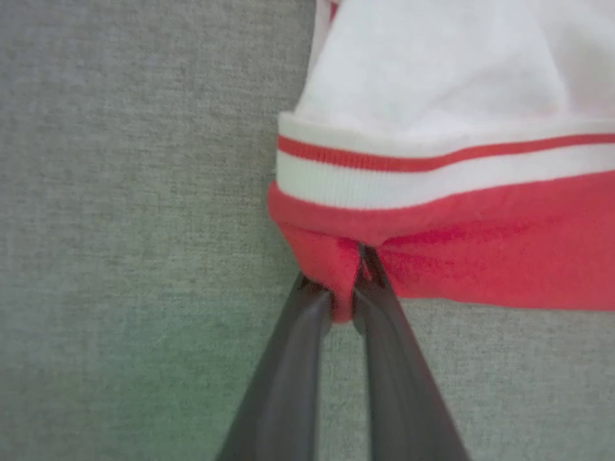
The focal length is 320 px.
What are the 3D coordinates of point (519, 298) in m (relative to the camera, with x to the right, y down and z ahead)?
(0.073, 0.024, 0.103)

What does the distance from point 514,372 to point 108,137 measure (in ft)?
0.50

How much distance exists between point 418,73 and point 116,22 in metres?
0.09

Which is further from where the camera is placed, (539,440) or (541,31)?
(539,440)

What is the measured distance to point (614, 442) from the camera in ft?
0.37

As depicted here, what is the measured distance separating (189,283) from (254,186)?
35 mm

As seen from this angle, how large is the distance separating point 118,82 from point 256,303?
0.249 feet

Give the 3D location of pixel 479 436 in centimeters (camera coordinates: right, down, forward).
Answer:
(6.2, 7.4, 10.9)

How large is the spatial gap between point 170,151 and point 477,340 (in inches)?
4.53

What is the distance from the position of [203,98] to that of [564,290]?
0.442 feet

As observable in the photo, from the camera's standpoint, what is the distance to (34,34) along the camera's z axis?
0.294 ft

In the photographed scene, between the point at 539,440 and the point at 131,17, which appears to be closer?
the point at 131,17

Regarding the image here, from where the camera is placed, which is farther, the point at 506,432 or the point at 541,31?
the point at 506,432

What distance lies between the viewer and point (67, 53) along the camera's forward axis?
9.0 cm

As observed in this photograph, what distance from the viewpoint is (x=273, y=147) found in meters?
0.09

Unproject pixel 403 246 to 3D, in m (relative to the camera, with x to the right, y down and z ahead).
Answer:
(0.030, 0.005, 0.096)

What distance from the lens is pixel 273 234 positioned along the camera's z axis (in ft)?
0.32

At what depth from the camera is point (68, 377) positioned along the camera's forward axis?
0.10 metres

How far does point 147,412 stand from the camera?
0.10 meters

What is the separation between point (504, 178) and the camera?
3.68 inches

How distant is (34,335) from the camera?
97 millimetres
